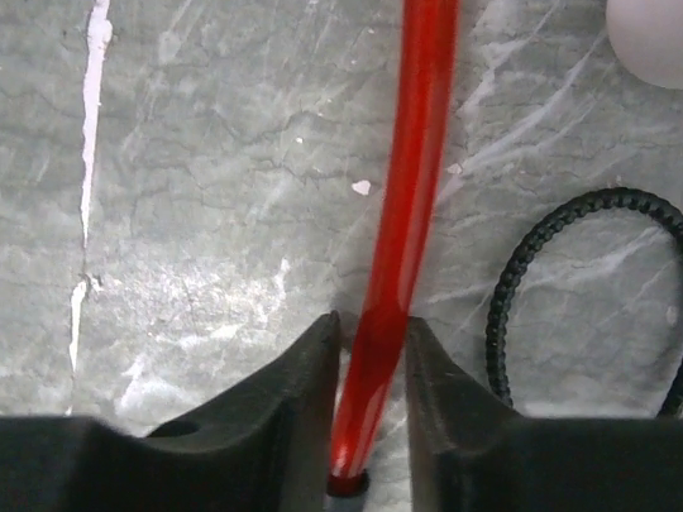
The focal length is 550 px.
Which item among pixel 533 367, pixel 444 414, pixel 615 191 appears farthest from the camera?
pixel 533 367

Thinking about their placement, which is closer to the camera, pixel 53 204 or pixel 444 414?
pixel 444 414

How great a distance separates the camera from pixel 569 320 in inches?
5.84

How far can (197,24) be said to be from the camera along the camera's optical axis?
13.4cm

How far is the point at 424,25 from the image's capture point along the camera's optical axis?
0.123m

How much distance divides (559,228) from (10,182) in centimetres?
14.2

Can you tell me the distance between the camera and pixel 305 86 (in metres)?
0.136

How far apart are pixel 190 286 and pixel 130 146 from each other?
0.039 metres

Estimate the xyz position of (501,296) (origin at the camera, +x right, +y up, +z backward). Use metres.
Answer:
(0.043, -0.011, -0.143)

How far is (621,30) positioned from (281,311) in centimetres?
10.7

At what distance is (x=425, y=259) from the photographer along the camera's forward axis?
0.146m

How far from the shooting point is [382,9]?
0.129 meters

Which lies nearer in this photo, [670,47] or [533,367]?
[670,47]

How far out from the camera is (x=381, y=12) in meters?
0.129

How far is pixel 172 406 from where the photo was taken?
6.53 inches

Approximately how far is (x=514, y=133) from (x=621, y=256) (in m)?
0.045

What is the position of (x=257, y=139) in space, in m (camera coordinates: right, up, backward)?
(-0.021, 0.029, -0.141)
